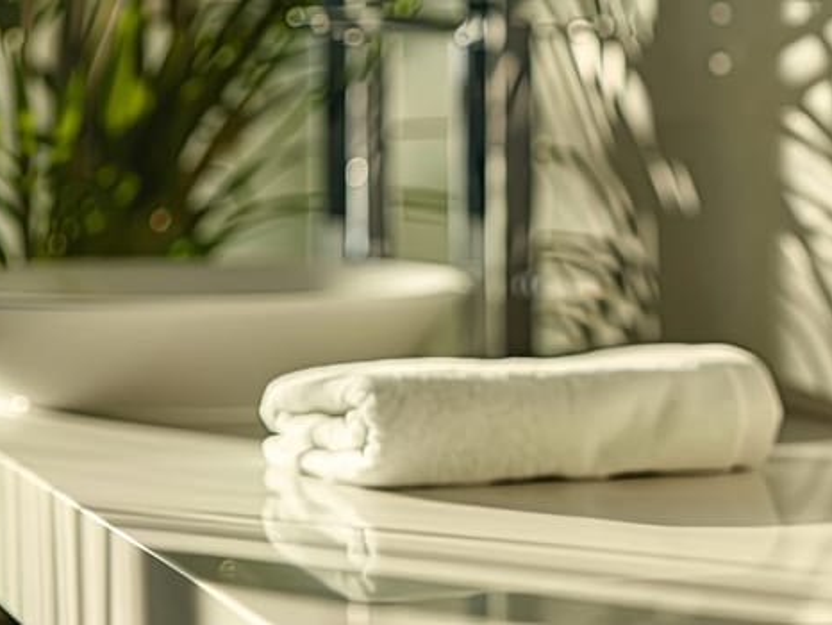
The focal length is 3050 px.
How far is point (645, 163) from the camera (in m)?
1.81
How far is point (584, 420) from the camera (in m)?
1.35
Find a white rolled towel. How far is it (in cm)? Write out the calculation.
Location: (525, 415)
Opposite edges: (268, 427), (777, 404)
Apparent span = sqrt((777 - 268)^2 + (427 - 404)^2) = 510 px
Physical span ≈ 22.6 cm
Depth = focal length * physical span / apparent span = 3050 * 22.6 / 510 = 135.2 cm
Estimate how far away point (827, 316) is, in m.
1.59
